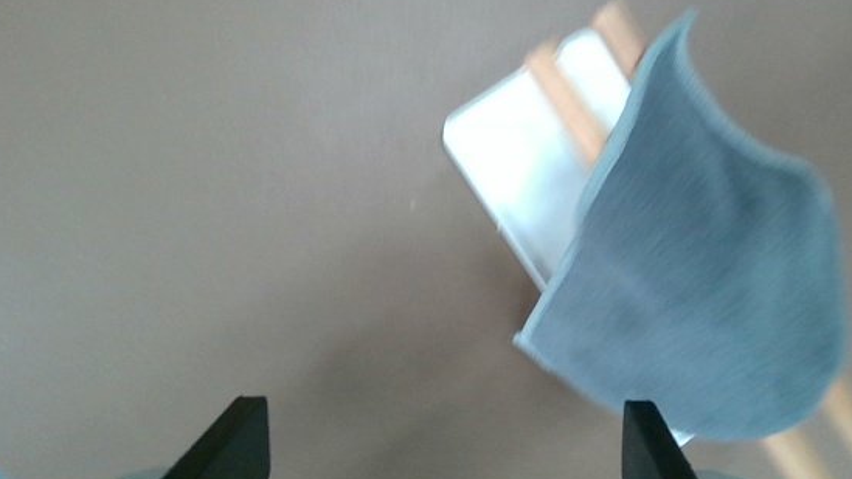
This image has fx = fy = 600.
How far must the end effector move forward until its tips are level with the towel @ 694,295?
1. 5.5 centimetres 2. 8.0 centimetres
2.

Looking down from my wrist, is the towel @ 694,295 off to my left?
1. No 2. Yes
1.

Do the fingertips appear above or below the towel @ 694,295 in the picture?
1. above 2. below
2.

